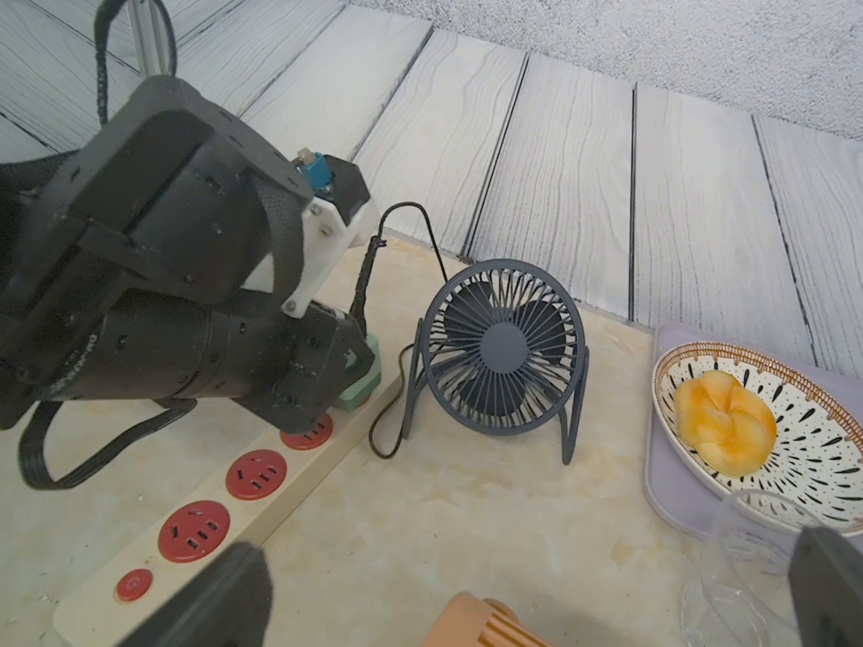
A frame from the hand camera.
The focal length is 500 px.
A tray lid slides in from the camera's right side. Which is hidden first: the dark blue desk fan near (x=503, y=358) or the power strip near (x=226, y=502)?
the dark blue desk fan
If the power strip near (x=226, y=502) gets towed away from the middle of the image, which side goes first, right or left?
left
